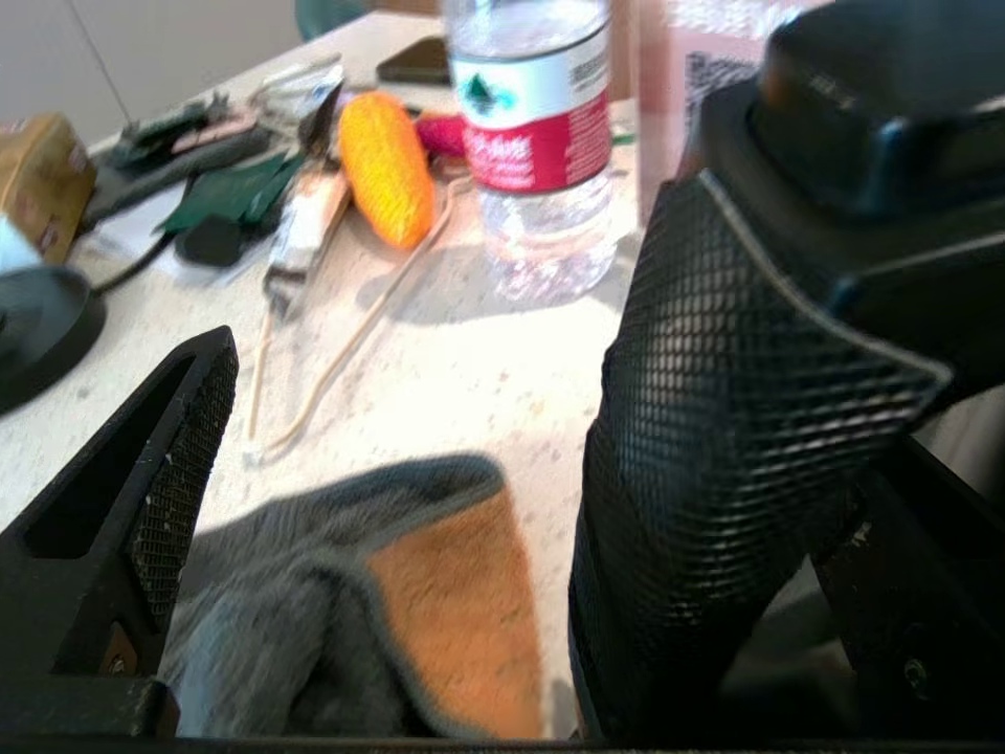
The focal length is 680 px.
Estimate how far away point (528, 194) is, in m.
0.289
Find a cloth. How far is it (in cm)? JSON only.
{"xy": [352, 631], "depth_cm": 18.2}
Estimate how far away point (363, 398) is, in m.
0.308
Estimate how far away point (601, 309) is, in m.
0.319
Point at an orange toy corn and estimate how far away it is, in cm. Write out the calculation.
Position in the image: (384, 160)
Opposite edges: (350, 183), (426, 158)
Span in the image = √((426 - 350)² + (183 - 158)²) = 80 px
Real span ≈ 4.7 cm
Depth = focal length × real span / span in the image = 680 × 4.7 / 80 = 40.0 cm
